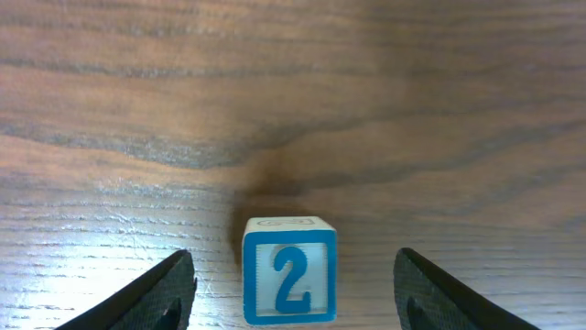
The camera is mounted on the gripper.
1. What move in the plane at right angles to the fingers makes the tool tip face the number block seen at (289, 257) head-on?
right 0.0cm; up 0.6cm
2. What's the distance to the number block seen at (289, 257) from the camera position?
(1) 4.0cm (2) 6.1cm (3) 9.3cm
3
